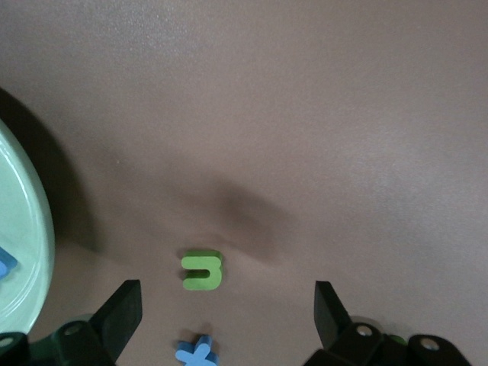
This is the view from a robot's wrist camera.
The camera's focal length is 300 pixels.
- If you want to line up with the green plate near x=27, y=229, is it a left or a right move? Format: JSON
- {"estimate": "left"}
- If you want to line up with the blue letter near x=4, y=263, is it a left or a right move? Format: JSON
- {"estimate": "left"}
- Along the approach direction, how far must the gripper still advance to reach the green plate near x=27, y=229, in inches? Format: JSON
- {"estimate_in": 0.4}
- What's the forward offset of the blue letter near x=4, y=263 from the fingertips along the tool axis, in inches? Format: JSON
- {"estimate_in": 0.3}
